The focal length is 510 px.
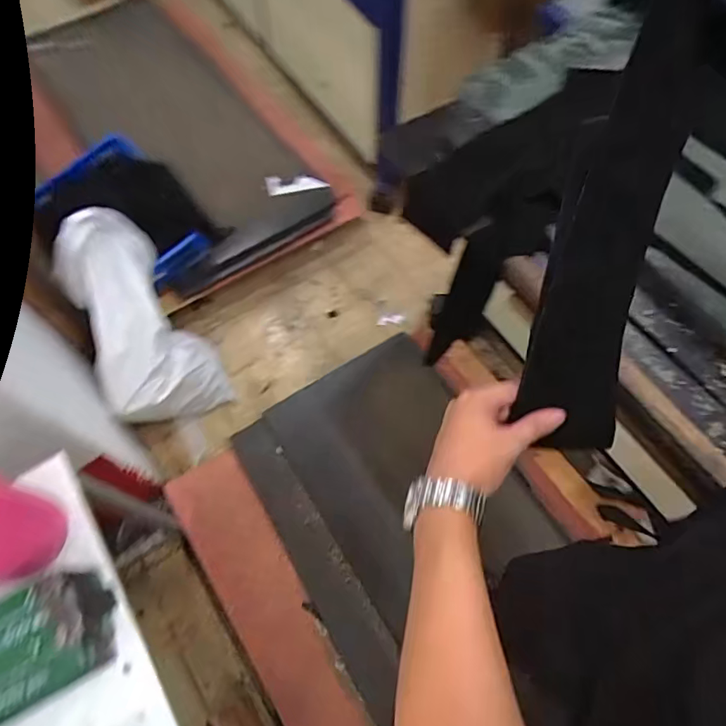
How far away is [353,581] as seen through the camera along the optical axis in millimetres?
1320

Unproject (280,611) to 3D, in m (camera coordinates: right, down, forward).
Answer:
(-0.212, 0.643, 1.312)

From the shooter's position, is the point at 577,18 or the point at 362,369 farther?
the point at 362,369

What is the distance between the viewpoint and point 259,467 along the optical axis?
1.387 meters

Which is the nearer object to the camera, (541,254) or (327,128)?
(541,254)

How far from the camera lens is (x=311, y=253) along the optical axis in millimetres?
1803

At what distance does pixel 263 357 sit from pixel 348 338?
30.0 centimetres

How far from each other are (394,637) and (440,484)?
1035 mm

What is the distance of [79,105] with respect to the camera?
176.0 cm

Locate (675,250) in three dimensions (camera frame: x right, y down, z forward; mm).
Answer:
(357, -128, 579)

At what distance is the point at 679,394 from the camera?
551mm

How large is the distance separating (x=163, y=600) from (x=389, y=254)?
1.353 meters

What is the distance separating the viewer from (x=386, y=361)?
1.592m

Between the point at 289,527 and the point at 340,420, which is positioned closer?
the point at 289,527

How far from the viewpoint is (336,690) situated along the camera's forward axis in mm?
1246

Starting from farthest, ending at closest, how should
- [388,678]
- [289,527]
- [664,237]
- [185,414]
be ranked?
1. [185,414]
2. [289,527]
3. [388,678]
4. [664,237]

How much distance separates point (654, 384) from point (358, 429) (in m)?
1.119

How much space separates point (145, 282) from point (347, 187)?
0.877m

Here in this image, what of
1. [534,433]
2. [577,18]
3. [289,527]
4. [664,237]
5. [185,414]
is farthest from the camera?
[185,414]

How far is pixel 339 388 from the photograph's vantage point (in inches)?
61.66

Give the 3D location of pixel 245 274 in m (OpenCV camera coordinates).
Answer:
(-0.389, -0.292, 1.678)

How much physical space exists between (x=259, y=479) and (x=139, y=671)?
0.701 m

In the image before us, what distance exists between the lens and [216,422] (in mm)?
1597
